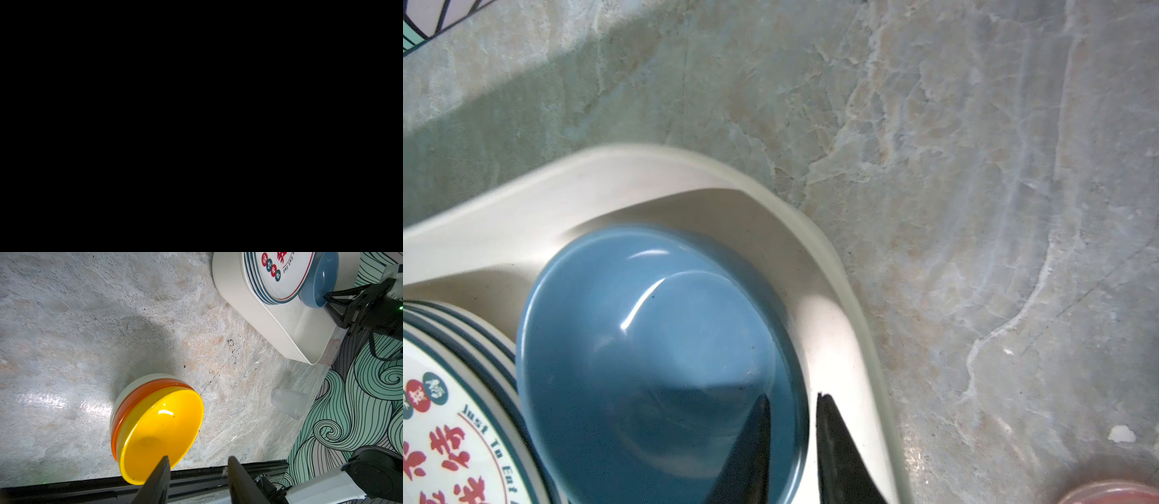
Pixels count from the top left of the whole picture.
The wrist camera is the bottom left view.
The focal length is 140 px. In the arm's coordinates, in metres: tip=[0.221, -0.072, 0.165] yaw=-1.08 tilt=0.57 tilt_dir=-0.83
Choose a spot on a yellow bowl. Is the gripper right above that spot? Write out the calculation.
Yellow bowl: pixel (161, 432)
Going straight down, the gripper lands at: (143, 386)
Error right in the picture ≈ 0.008 m
Error up in the picture ≈ -0.050 m
Picture right, in the arm's axes = (cos(yaw), sin(yaw)) = (cos(-1.08), sin(-1.08)) = (0.471, -0.882)
Picture up, in the arm's axes = (-sin(yaw), cos(yaw)) = (0.882, 0.471)
Move = error right × picture right + error up × picture up = 0.008 × (0.471, -0.882) + (-0.050) × (0.882, 0.471) = (-0.040, -0.031) m
Target = tip + move = (0.221, -0.072) + (-0.040, -0.031) = (0.181, -0.103) m
Length of the move = √((-0.040)² + (-0.031)²) = 0.051 m
Lined up (within 0.02 m)? 0.051 ≥ 0.02, so no
